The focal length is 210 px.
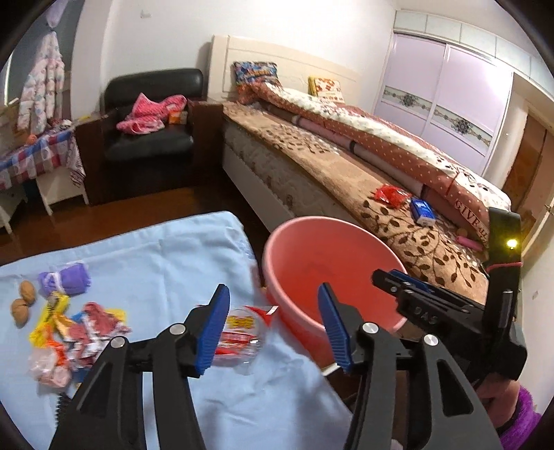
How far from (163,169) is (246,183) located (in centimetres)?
53.5

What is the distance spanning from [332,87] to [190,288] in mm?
2270

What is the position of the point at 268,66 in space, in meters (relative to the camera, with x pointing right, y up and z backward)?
(-0.062, 1.430, -1.398)

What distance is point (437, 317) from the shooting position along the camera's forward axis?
104 millimetres

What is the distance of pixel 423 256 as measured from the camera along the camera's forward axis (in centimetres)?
38.1

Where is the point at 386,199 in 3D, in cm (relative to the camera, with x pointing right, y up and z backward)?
(28.6, 9.1, -49.3)

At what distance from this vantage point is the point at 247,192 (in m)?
1.083

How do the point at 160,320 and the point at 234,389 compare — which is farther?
the point at 160,320

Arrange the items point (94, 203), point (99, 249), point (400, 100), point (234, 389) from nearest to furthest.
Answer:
point (234, 389) → point (99, 249) → point (94, 203) → point (400, 100)

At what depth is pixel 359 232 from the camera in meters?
0.360

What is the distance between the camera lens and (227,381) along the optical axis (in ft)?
0.577

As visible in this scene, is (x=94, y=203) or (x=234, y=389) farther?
(x=94, y=203)

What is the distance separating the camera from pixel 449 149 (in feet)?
5.762

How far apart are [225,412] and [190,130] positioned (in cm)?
134.6

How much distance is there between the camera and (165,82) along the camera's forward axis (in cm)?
113.6

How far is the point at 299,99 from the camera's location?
100.0 centimetres

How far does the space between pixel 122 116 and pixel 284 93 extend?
45.18 inches

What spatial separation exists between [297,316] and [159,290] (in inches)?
6.90

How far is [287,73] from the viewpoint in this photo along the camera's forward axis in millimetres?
1570

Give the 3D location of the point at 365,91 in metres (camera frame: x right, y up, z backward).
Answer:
(1.187, 1.897, -2.164)

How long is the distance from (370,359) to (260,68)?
1944mm

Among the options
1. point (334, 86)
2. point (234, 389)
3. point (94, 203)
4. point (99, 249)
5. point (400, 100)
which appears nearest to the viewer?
point (234, 389)

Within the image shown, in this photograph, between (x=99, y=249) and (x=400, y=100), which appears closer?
(x=99, y=249)
